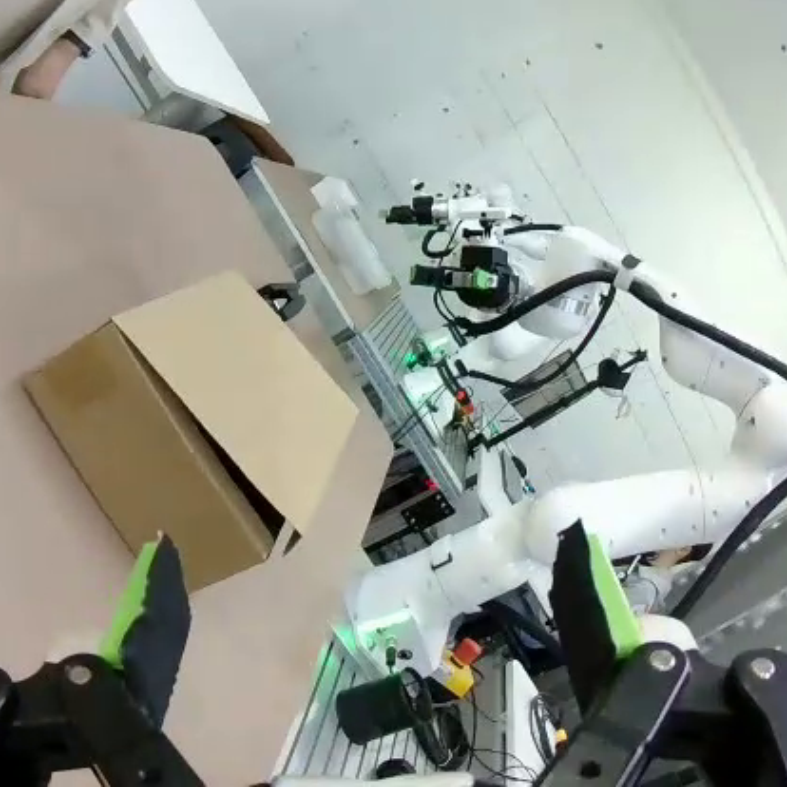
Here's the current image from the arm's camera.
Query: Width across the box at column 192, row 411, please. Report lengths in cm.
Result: Best guess: 17.1 cm.
